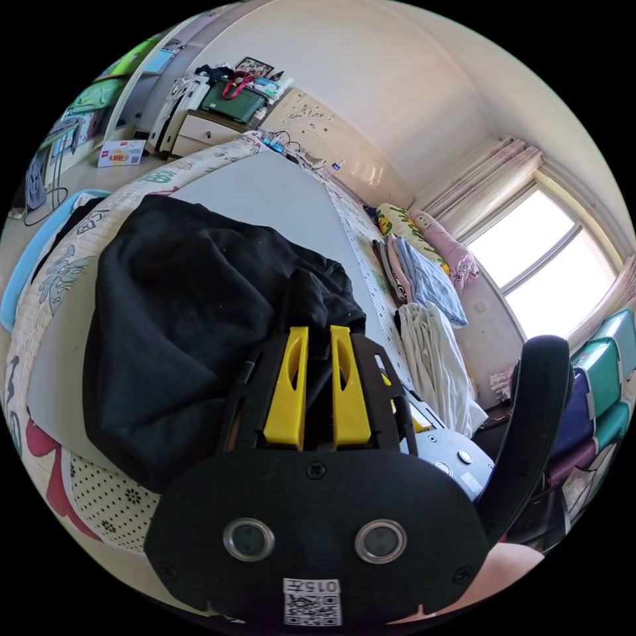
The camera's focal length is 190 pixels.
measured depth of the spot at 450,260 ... 132 centimeters
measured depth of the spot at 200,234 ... 15 centimeters
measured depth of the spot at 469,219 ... 157 centimeters
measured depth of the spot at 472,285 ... 152 centimeters
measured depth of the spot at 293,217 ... 46 centimeters
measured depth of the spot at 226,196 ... 32 centimeters
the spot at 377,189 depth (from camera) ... 203 centimeters
